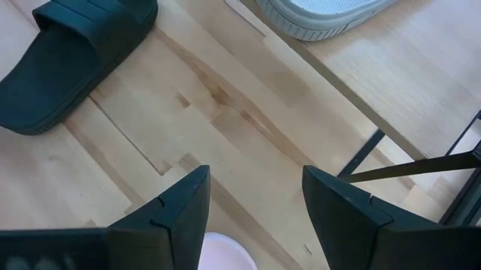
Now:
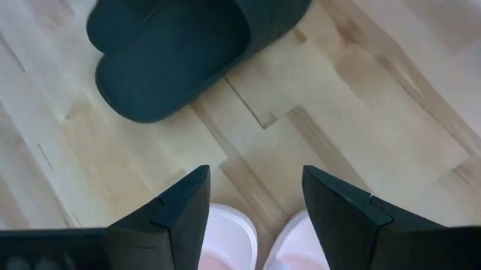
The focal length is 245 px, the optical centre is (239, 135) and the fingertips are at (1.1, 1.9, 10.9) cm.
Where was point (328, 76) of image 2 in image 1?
[208, 130]
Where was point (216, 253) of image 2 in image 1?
out of view
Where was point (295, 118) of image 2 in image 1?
[186, 164]
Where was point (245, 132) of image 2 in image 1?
[145, 178]
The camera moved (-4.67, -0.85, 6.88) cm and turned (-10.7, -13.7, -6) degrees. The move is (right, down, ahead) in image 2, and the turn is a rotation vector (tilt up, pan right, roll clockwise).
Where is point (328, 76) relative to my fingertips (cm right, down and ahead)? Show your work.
Match in image 1: (208, 130)
Lens distortion: small
Corrected for the turn = (208, 130) rotated by (10.7, 13.7, 6) degrees = (270, 83)
Disparity in x = 270 − 328 = -58 px
Pixels from centre = 270 − 239 = 31 px
Depth = (focal length × move right − pixels from centre × move ahead) ÷ disparity = (245 × (-4.67) − 31 × 6.88) ÷ (-58) = (-1144.15 − 213.28) ÷ (-58) = -1357.43 ÷ (-58) = 23.4 cm
Right of the camera = (x − centre x) × depth ÷ focal length = (328 − 239) × 23.4 ÷ 245 = 8.5 cm
Down from the camera = (y − centre y) × depth ÷ focal length = (76 − 135) × 23.4 ÷ 245 = -5.6 cm
Offset = (right, down, depth) − fingertips = (8.5, -5.6, 23.4) − (1.1, 1.9, 10.9) = (7.4, -7.5, 12.5) cm
Would closing now pinch that exact spot? no
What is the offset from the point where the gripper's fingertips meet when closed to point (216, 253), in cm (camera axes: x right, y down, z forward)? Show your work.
Match in image 1: out of view, so can't triangulate
Estimated depth ≈ 21.3 cm
Right of the camera = (x − centre x) × depth ÷ focal length = (216 − 239) × 21.3 ÷ 245 = -2.0 cm
Down from the camera = (y − centre y) × depth ÷ focal length = (253 − 135) × 21.3 ÷ 245 = 10.3 cm
Offset = (right, down, depth) − fingertips = (-2.0, 10.3, 21.3) − (1.1, 1.9, 10.9) = (-3.1, 8.4, 10.4) cm
Would closing now pinch that exact spot? no
